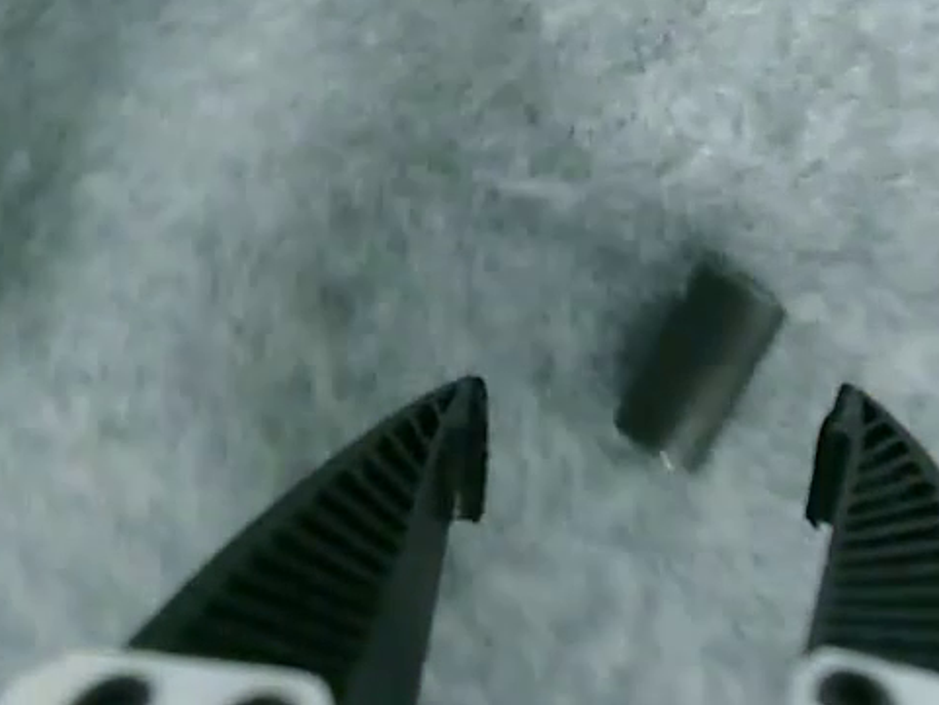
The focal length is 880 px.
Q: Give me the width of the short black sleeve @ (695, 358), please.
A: 0.017 meters
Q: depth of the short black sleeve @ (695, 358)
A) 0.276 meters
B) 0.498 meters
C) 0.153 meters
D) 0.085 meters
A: C
